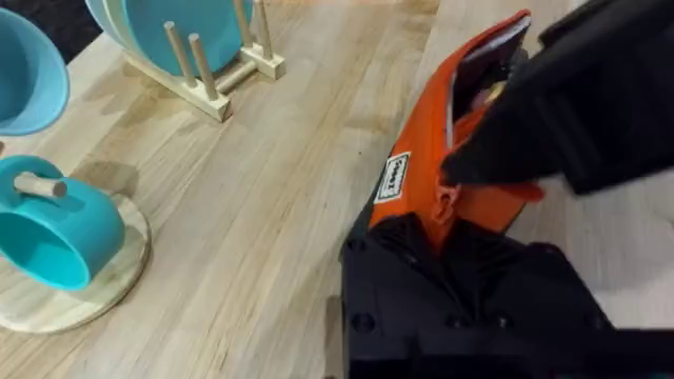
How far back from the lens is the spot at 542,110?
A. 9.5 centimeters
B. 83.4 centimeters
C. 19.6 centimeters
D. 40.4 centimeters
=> A
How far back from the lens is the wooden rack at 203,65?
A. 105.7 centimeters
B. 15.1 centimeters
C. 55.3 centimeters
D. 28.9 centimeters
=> D
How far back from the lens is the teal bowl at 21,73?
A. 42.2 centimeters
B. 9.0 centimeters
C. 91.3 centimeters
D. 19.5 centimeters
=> D
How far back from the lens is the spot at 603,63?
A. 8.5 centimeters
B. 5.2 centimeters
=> A
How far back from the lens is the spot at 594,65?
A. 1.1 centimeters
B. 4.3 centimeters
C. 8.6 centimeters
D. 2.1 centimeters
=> C
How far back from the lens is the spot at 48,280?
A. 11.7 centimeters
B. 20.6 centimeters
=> B
